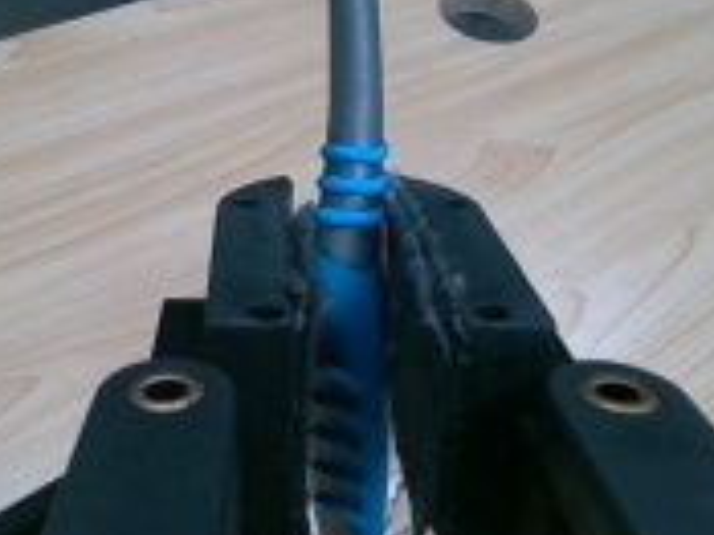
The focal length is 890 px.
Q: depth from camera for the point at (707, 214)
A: Approximately 0.375 meters.
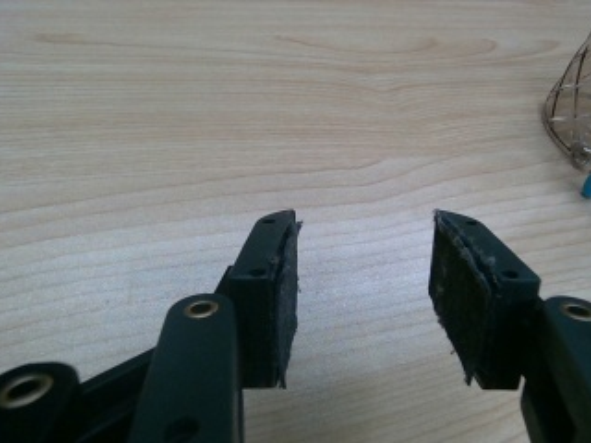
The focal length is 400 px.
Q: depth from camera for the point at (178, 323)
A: Approximately 0.067 meters.
